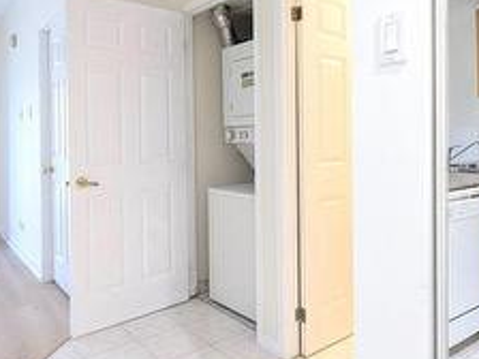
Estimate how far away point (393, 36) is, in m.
1.012
